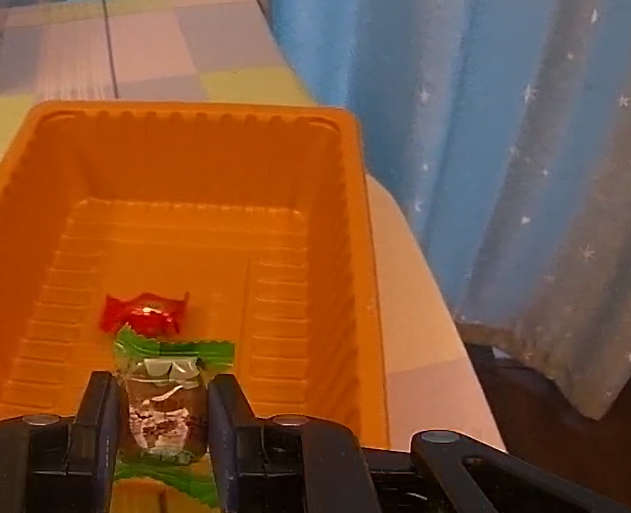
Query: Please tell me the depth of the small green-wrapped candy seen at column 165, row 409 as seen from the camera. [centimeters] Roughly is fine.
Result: 14 cm
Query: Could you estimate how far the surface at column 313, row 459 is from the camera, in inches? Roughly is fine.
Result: 3 in
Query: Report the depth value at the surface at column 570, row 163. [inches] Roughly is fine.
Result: 41 in
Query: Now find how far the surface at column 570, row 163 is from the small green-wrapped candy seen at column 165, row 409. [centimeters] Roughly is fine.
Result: 101 cm
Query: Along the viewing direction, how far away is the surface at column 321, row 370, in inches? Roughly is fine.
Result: 13 in
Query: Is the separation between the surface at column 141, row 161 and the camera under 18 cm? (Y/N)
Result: N
